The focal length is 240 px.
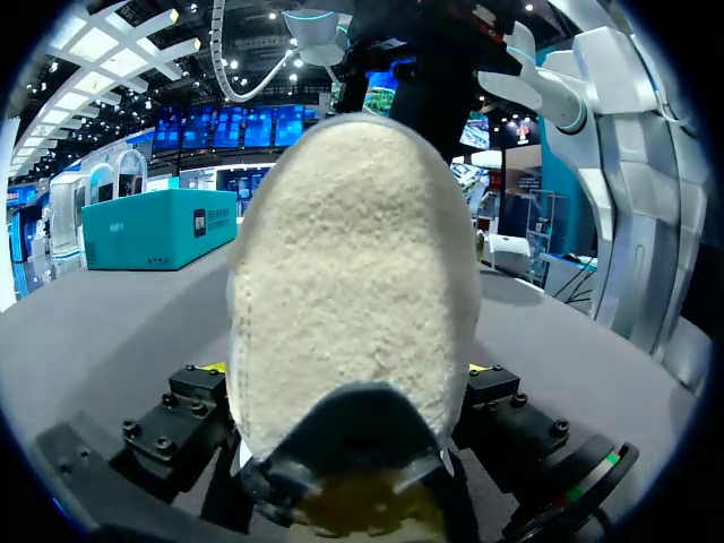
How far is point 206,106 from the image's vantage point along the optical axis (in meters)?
4.014

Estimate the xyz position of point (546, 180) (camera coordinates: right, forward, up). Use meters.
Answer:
(1.802, 1.586, 0.850)

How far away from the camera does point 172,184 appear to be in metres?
4.278

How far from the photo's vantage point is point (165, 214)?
0.959ft

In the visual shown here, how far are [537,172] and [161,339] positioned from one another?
13.035ft

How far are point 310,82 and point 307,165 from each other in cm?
650.3

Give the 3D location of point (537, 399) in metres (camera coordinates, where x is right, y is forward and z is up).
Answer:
(0.121, 0.106, -0.085)

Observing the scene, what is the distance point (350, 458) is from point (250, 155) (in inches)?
236.16

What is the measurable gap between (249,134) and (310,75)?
2146 mm

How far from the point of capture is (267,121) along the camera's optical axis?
15.266 feet

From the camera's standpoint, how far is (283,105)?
4.635 metres

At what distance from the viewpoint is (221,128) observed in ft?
14.237

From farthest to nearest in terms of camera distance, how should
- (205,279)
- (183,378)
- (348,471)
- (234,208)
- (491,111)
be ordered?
(491,111), (234,208), (205,279), (183,378), (348,471)

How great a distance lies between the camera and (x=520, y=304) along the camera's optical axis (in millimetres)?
261

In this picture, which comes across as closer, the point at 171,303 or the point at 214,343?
the point at 214,343

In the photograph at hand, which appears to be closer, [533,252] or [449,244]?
[449,244]

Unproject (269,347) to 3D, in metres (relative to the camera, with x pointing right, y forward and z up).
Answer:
(-0.019, 0.050, -0.017)

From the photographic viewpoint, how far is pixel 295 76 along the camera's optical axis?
170.83 inches

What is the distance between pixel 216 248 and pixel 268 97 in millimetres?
6022

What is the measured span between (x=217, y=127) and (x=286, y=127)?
1755mm

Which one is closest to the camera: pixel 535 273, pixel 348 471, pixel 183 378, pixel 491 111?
pixel 348 471

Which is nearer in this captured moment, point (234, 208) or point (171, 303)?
point (171, 303)

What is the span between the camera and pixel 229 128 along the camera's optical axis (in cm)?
440.8
